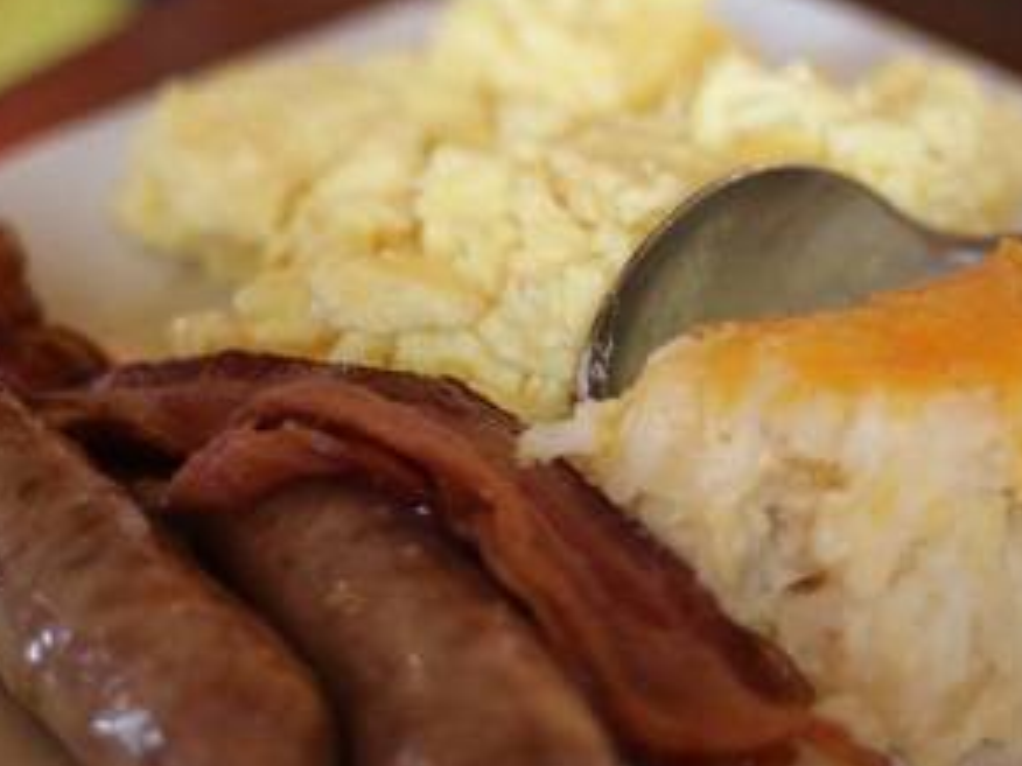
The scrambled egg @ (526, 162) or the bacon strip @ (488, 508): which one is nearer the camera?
The bacon strip is closest.

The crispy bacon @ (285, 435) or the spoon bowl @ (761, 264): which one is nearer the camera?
The crispy bacon is closest.

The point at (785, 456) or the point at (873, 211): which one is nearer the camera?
The point at (785, 456) is closest.

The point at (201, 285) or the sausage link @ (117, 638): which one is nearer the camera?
The sausage link @ (117, 638) is closest.

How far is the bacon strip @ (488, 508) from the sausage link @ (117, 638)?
Around 1.8 inches, point to point.

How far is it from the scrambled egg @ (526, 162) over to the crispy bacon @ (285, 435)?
Best guess: 3.5 inches.

